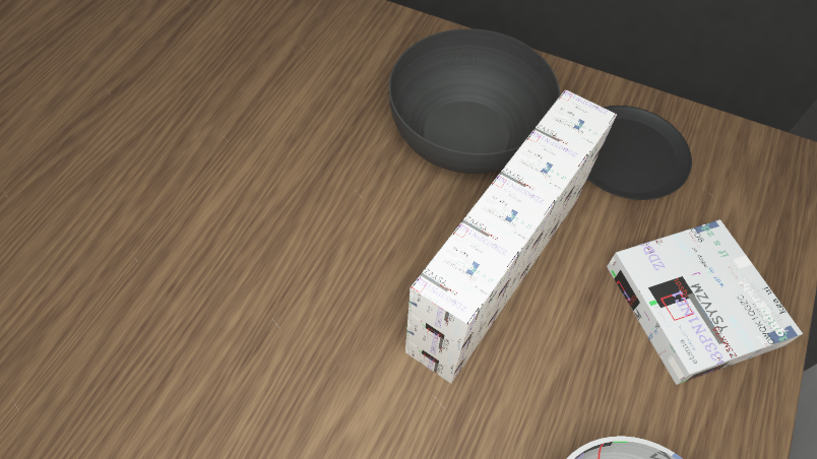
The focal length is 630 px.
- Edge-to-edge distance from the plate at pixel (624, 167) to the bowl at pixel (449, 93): 41 millimeters
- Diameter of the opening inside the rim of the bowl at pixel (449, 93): 171 millimeters
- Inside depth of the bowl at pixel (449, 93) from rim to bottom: 70 millimeters
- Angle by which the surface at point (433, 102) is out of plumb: 53 deg
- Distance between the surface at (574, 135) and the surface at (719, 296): 204 millimeters
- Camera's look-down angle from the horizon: 58 deg
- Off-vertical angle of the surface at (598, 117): 90 deg
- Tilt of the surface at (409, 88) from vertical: 31 deg
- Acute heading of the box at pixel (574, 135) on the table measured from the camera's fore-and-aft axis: 32 deg
